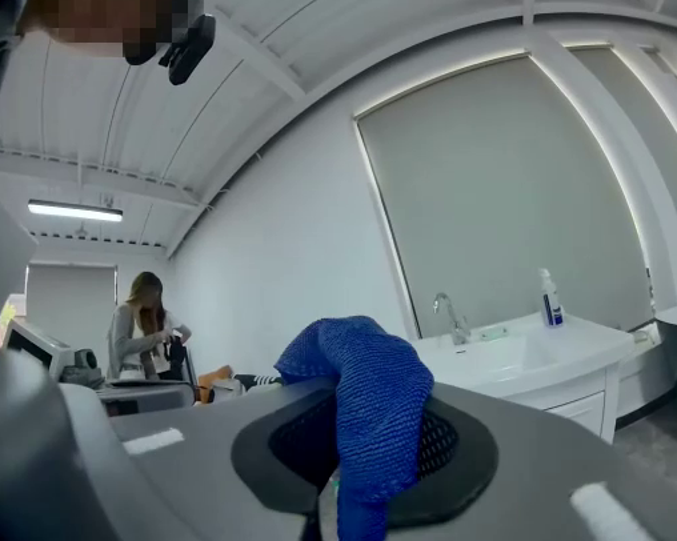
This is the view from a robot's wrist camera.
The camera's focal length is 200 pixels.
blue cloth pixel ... (367,424)
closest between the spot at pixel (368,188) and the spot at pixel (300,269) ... The spot at pixel (368,188).
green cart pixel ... Not in the image.
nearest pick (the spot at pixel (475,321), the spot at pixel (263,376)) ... The spot at pixel (475,321).
